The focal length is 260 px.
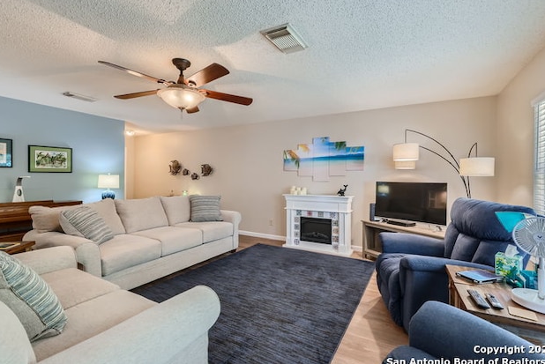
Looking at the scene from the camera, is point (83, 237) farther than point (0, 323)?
Yes

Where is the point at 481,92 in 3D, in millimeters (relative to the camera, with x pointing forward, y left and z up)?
(3367, -2734, 1162)

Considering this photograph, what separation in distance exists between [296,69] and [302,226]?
9.33 feet

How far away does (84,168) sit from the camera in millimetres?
4714

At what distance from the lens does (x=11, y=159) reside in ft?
12.8

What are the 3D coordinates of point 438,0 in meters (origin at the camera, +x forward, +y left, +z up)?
(1.64, -1.06, 1.16)

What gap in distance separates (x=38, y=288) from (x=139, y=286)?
1.81 m

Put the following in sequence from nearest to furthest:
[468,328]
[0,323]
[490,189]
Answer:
[0,323], [468,328], [490,189]

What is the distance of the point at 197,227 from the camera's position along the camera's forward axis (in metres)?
3.67

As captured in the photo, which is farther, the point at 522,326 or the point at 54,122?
the point at 54,122

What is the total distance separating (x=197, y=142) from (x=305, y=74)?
392 centimetres

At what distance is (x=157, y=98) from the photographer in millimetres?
3736

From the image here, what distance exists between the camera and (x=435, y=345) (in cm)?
107

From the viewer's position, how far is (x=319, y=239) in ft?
14.9

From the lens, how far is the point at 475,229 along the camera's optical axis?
1.95 metres

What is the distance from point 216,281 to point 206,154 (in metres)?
3.58

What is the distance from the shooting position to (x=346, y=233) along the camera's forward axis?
14.0 ft

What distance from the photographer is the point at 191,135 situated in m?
6.21

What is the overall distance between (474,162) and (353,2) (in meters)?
2.36

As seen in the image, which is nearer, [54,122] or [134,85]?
[134,85]

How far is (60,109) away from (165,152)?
8.04 feet

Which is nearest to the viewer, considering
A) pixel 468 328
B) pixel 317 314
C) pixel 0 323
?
pixel 0 323

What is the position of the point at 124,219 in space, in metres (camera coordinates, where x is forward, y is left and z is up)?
(3.40, 1.92, -0.49)
